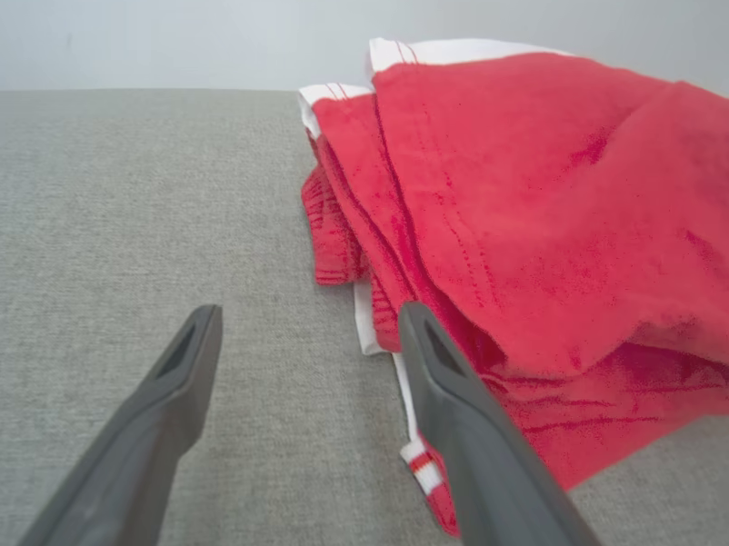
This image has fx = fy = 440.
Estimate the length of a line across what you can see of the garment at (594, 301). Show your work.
True span: about 16.6 cm
Edge pixels: (496, 40), (648, 444)
Span in the image = sqrt((648 - 496)^2 + (444 - 40)^2) = 432 px
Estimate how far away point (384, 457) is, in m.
0.14
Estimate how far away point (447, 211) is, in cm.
14.7
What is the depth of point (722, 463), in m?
0.15
